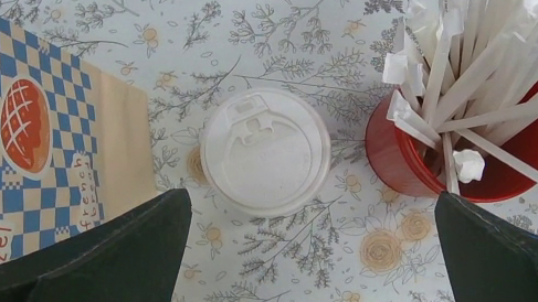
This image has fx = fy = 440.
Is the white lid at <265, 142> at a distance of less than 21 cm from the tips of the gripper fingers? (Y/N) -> Y
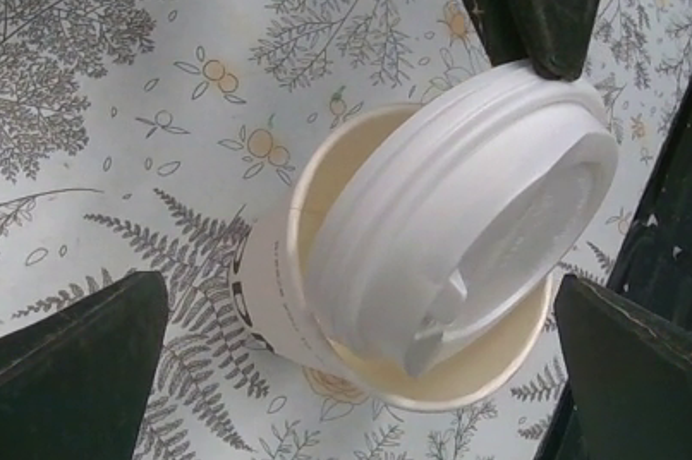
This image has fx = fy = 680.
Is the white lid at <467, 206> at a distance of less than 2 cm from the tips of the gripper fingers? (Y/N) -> N
